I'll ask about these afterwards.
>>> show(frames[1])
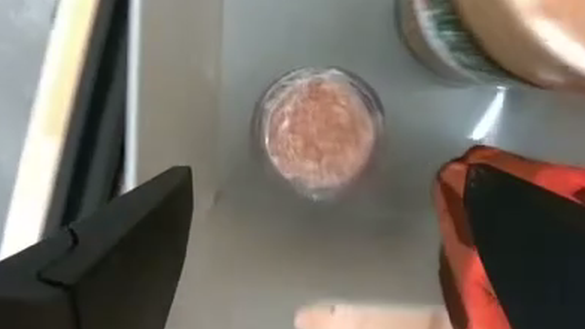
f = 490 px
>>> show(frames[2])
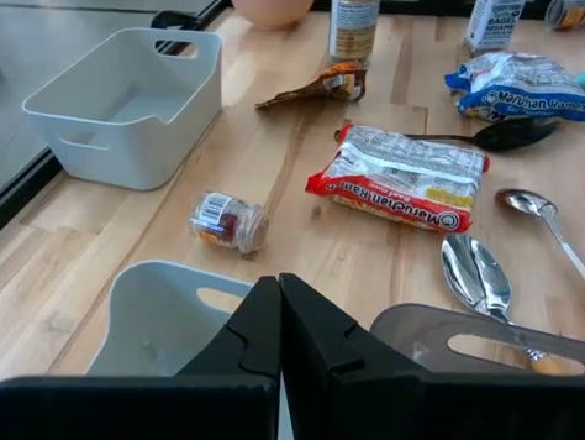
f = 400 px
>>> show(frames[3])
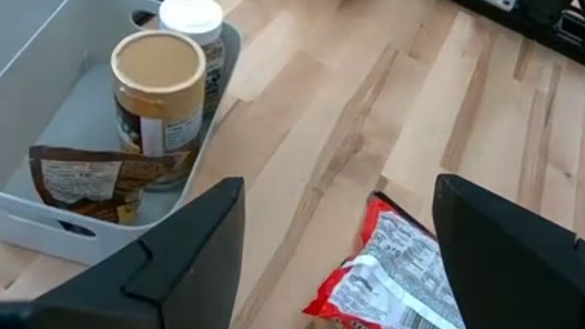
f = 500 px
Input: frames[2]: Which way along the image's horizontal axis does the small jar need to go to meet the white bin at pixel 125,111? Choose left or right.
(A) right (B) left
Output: (B)
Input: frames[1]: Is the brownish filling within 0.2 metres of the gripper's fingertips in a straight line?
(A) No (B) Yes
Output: (B)
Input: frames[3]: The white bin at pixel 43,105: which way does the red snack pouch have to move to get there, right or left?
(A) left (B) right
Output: (A)
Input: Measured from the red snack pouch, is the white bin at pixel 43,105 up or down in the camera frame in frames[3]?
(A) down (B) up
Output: (B)
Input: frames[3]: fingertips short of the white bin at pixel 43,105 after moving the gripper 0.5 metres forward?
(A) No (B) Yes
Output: (A)
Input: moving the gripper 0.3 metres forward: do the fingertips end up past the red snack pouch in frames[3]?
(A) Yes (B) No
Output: (A)
